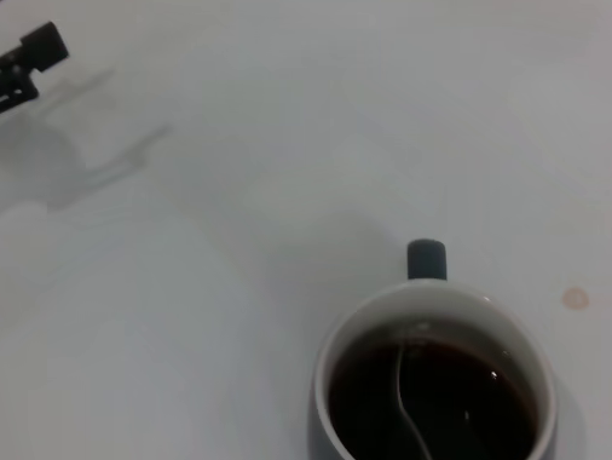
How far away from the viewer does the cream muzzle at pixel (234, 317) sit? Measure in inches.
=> I can't spot any cream muzzle.
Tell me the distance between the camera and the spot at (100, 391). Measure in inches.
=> Around 13.6 in.
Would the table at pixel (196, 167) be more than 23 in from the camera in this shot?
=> no
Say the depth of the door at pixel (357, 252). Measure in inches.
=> There isn't a door in this view.
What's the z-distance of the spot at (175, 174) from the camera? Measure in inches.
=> About 16.5 in from the camera.
